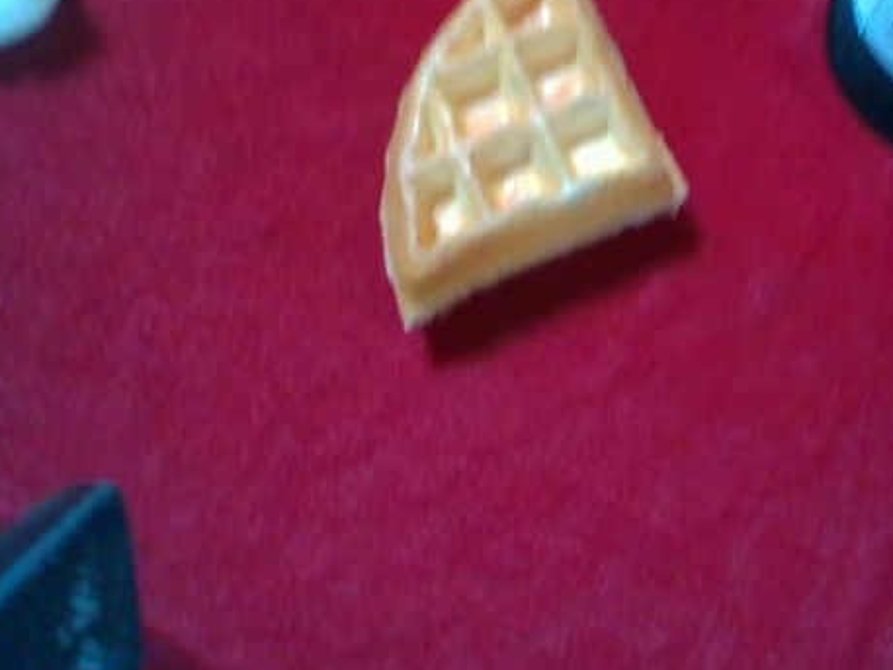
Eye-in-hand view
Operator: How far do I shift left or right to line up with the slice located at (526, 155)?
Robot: The left/right gap between the gripper fingers and the slice located at (526, 155) measures 0.8 cm to the left.
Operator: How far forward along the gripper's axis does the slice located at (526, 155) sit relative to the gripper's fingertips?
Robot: Counting only the direction the gripper points, the slice located at (526, 155) is ahead of the jaw tips by 20.2 cm.
